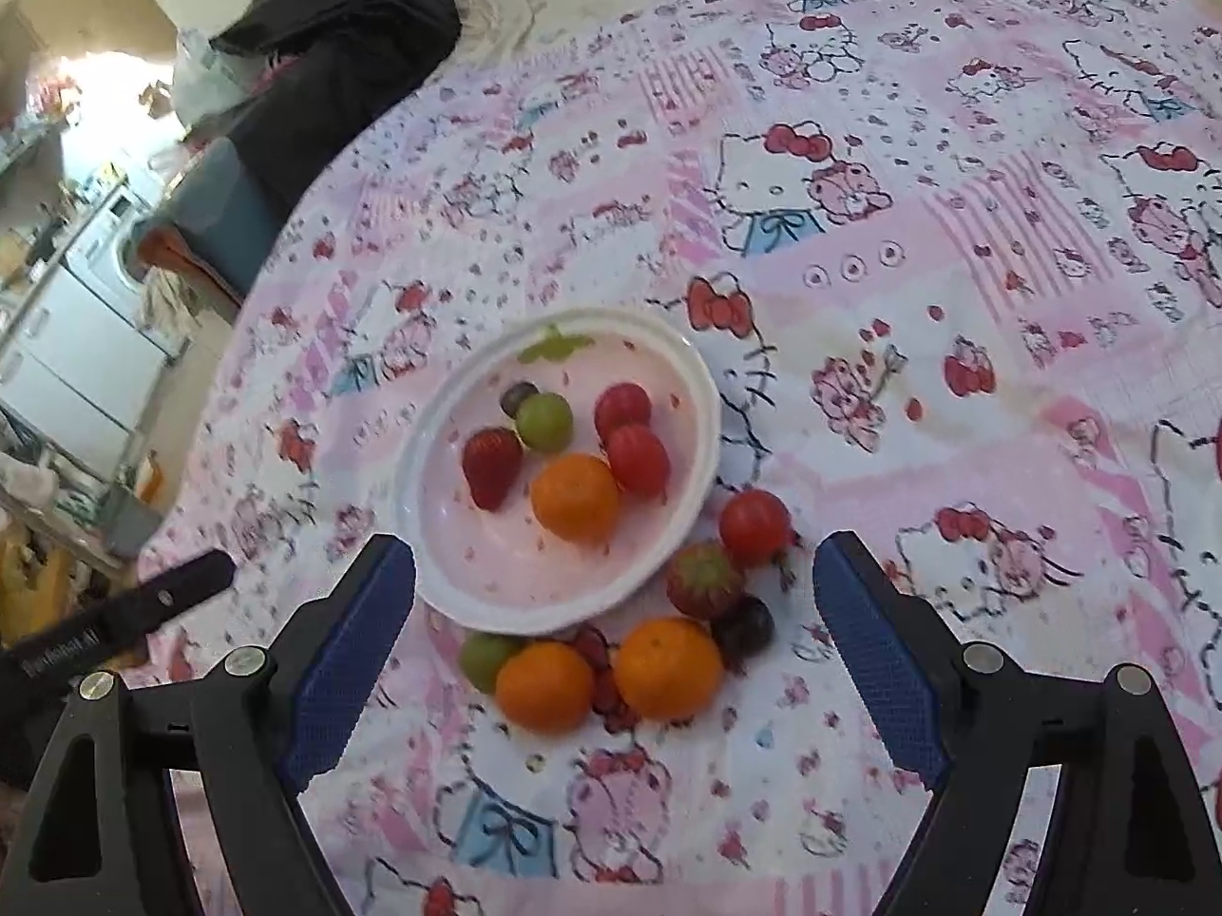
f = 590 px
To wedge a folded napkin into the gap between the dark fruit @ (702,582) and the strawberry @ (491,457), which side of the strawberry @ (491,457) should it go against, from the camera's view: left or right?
right
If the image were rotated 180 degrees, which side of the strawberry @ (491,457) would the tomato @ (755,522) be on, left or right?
left
